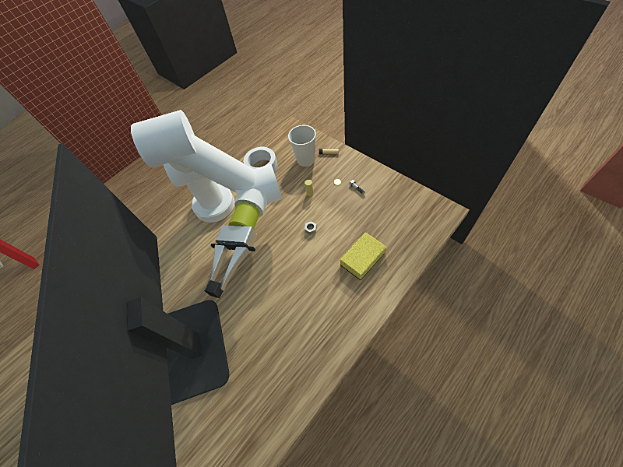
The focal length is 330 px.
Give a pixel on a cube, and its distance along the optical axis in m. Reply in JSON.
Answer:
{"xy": [213, 289], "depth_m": 0.702}

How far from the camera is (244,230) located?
0.766m

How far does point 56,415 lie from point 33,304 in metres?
1.750

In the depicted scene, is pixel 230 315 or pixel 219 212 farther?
pixel 219 212

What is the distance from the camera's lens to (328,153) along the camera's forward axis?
1095 mm

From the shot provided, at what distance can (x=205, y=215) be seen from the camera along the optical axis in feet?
3.223

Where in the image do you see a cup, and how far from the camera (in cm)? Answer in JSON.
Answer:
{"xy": [306, 149], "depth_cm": 101.0}

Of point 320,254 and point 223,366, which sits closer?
point 223,366

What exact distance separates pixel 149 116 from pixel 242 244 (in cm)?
174.8

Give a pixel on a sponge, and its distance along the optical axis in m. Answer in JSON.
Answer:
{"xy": [363, 256], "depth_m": 0.862}

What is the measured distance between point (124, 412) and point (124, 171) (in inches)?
78.20

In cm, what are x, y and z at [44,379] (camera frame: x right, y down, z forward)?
(-30.1, 16.5, 37.3)

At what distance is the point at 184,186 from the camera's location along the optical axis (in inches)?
78.78

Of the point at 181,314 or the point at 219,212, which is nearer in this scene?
the point at 181,314

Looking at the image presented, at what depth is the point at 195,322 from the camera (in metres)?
0.842

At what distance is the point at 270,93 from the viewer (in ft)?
7.796

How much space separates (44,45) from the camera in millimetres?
1514

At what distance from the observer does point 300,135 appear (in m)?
1.054

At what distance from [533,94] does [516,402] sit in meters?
1.106

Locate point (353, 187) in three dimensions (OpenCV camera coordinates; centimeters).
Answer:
(13.1, -14.3, 101.6)

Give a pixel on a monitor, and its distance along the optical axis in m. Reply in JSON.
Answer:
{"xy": [109, 338], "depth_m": 0.512}
